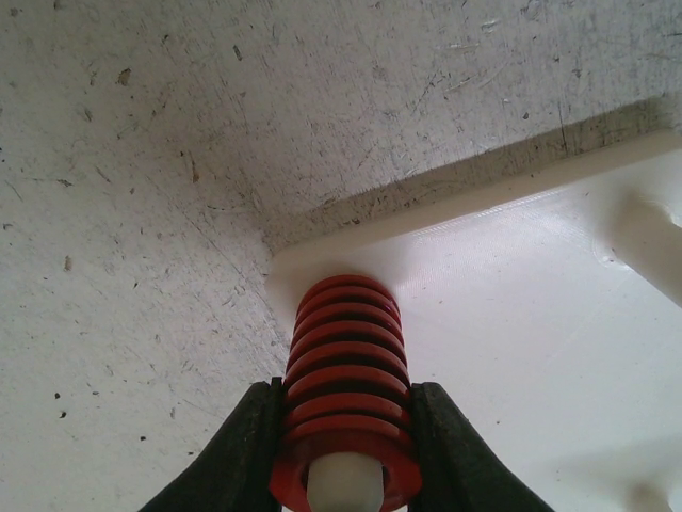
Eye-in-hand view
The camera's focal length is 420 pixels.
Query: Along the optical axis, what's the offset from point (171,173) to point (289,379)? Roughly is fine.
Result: Around -3 centimeters
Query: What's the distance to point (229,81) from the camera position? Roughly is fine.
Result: Around 11 centimeters
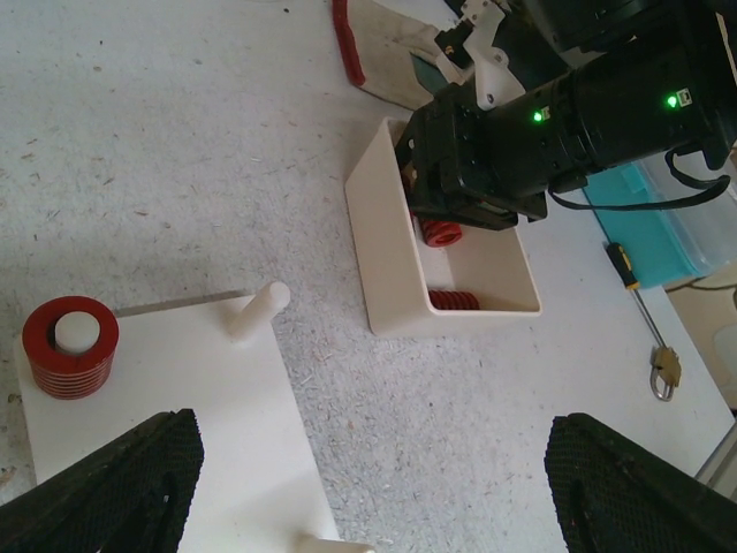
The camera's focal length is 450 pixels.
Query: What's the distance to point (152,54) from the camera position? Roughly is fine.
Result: Around 31 centimeters
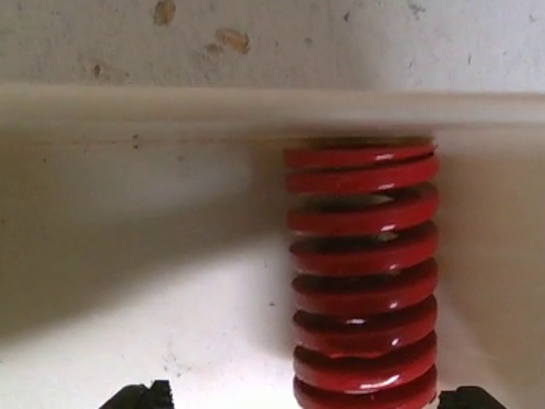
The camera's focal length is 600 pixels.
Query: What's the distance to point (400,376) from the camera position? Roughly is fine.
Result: Around 10 centimeters
